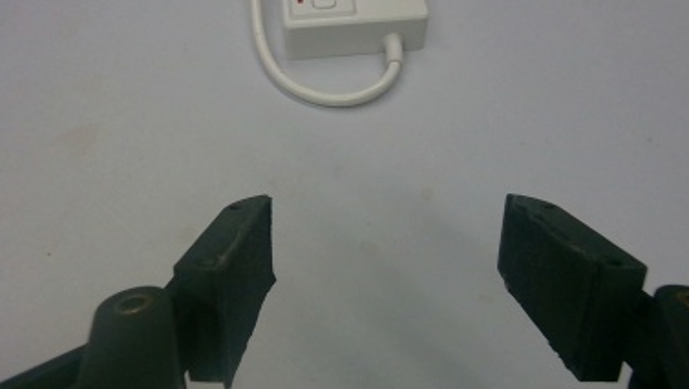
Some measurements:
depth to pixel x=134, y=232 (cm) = 19.3
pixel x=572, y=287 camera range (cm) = 7.2
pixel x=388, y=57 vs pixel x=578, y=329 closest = pixel x=578, y=329
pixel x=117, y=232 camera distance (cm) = 19.3
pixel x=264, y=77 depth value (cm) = 24.0
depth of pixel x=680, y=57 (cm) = 25.2
